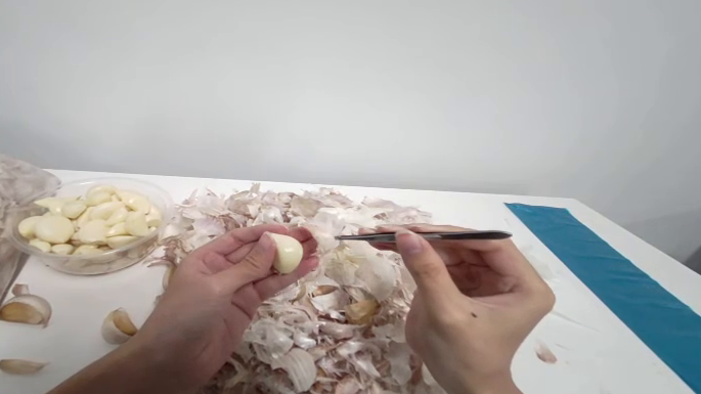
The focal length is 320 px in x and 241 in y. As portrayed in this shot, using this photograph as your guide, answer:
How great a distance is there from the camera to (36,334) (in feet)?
0.709

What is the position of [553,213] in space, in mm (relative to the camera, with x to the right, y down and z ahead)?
(318, 29, 630)

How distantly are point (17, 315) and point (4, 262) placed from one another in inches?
2.21

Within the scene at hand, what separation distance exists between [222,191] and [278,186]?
0.279ft

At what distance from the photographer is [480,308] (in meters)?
0.189

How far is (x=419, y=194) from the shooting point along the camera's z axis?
0.561m

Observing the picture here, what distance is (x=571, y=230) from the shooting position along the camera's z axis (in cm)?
60.1

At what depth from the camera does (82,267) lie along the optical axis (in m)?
0.249

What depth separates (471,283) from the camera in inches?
8.57

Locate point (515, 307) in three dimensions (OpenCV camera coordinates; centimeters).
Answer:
(7.5, 6.9, 18.9)

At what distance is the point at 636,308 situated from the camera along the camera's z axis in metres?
0.467

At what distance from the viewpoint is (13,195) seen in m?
0.235

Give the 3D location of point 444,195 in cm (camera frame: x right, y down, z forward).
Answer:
(14.4, -0.7, 58.1)

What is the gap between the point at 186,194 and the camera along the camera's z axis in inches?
15.44
